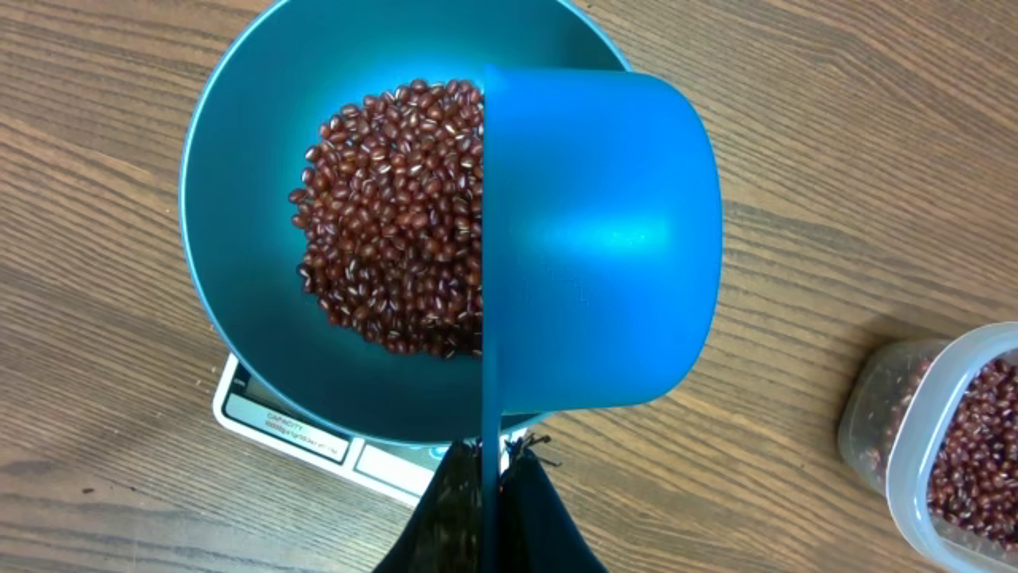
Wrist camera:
Let's figure out how wide the small bright blue plastic scoop near (597, 239) is. In inches, please.
1.7
What's the physical length of the small bright blue plastic scoop near (597, 239)? In inches, please.
2.7
ok so the small bright blue plastic scoop near (597, 239) and the round deep teal-blue bowl near (223, 190), which one is further away from the camera in this shot
round deep teal-blue bowl
I want to know how far the round deep teal-blue bowl near (223, 190) is from the small bright blue plastic scoop near (597, 239). In inches, please.
6.1
